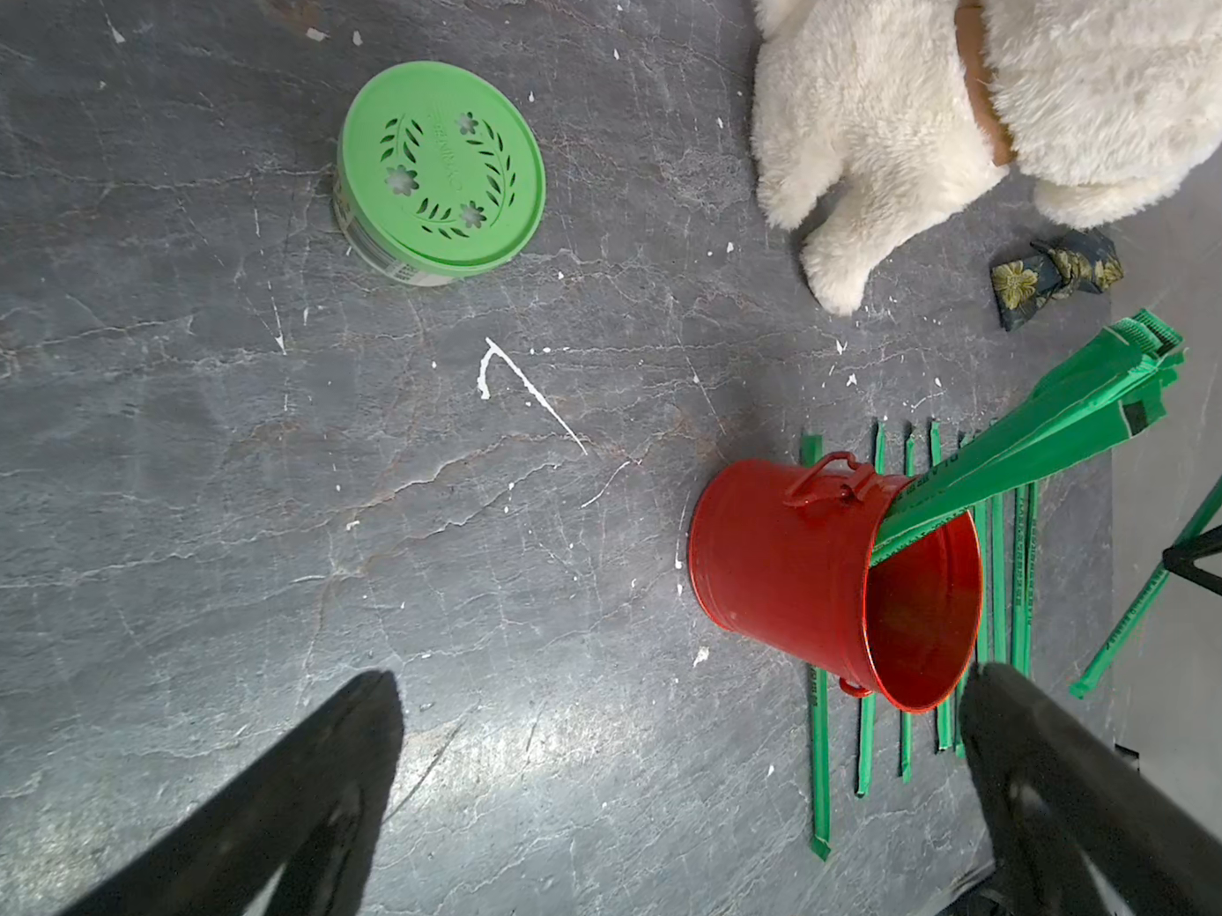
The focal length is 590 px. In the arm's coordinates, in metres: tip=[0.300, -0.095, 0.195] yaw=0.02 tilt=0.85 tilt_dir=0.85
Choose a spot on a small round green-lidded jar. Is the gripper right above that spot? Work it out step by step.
Small round green-lidded jar: at (439, 169)
Spot straight below the gripper: (414, 556)
Offset right in the image ≈ -0.010 m, ignoring height (the point only appears right of the landing spot because of the viewpoint)
Offset up in the image ≈ 0.128 m
Image right, in the arm's axes = (cos(yaw), sin(yaw)) = (cos(0.02), sin(0.02)) = (1.000, 0.020)
Image up, in the arm's axes = (-sin(yaw), cos(yaw)) = (-0.020, 1.000)
Move = offset right × image right + offset up × image up = -0.010 × (1.000, 0.020) + 0.128 × (-0.020, 1.000) = (-0.013, 0.128) m
Goal = tip + move = (0.300, -0.095) + (-0.013, 0.128) = (0.287, 0.033) m
Distance to move = √((-0.013)² + 0.128²) = 0.129 m
Lined up (within 0.02 m)? 0.129 ≥ 0.02, so no
